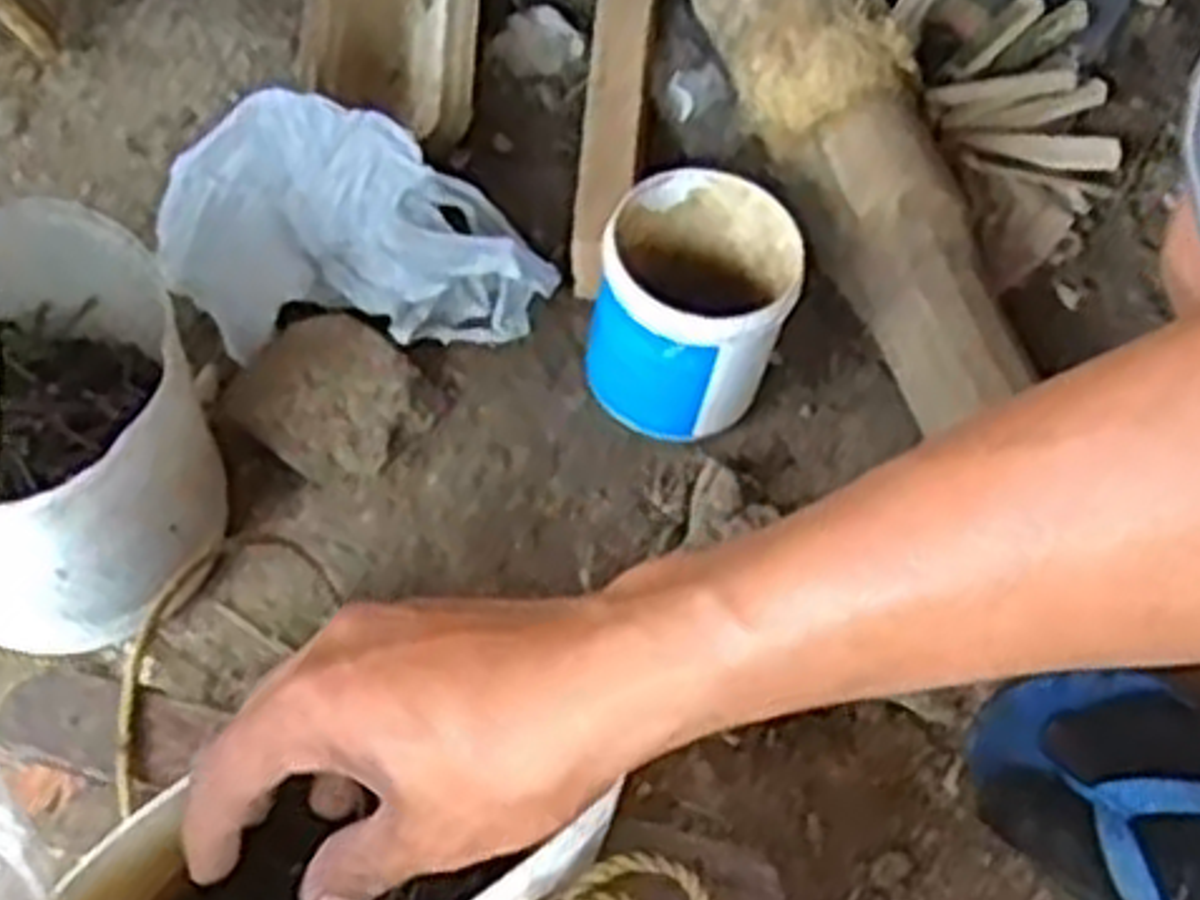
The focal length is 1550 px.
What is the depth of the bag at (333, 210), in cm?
78.9
